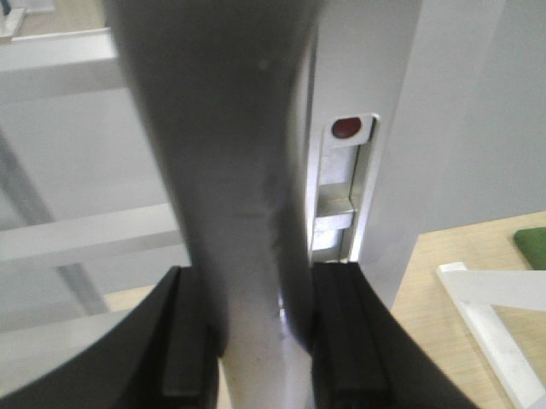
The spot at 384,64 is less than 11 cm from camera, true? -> no
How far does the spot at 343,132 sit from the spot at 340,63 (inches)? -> roughly 1.5 in
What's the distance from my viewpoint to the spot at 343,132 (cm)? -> roughly 22.1 cm
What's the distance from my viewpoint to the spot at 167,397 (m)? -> roughly 0.076 m
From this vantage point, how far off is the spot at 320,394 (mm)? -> roughly 91 mm
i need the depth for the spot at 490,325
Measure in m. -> roughly 1.034 m
